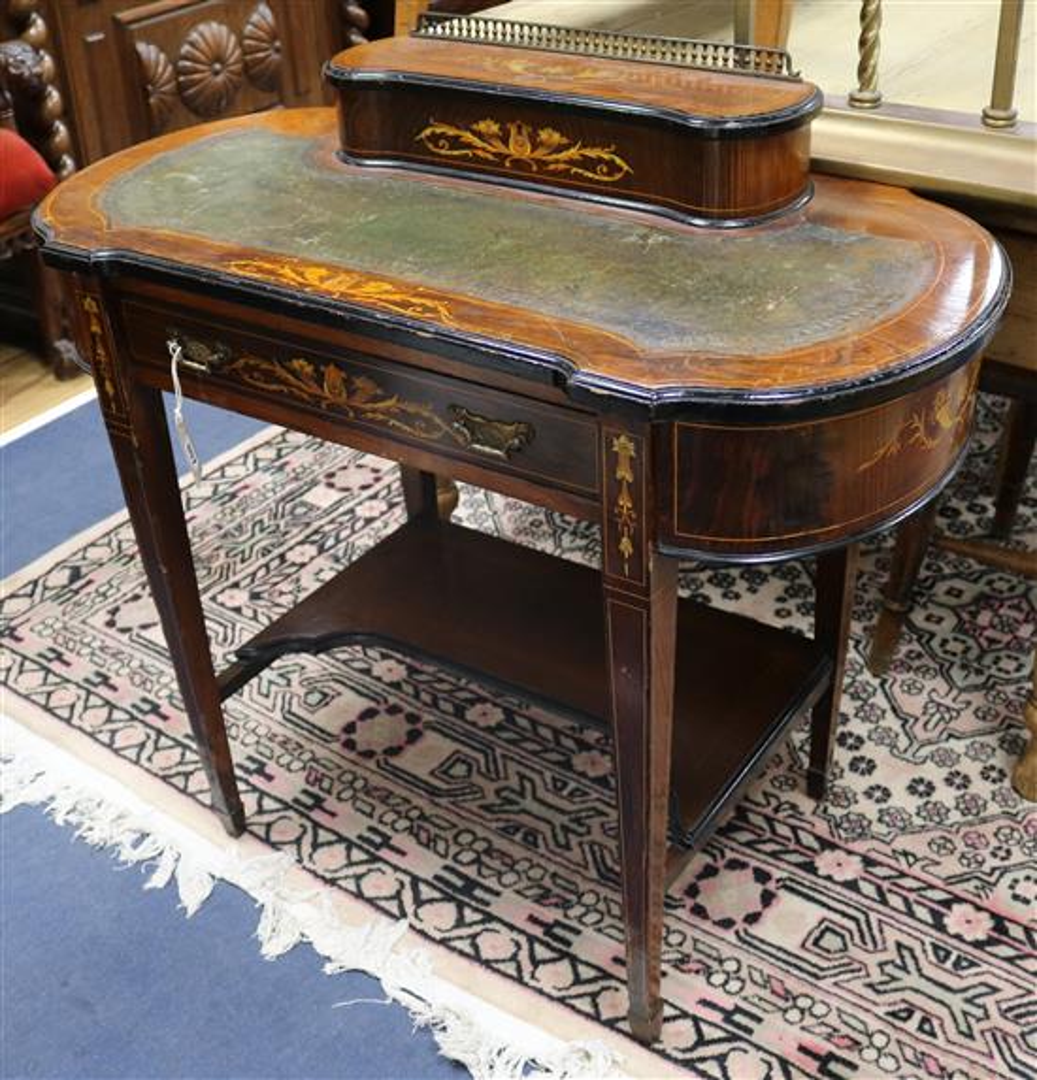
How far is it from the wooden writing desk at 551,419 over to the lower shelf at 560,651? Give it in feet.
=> 1.9 ft.
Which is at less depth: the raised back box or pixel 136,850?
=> The raised back box.
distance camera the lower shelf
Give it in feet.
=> 8.0 ft.
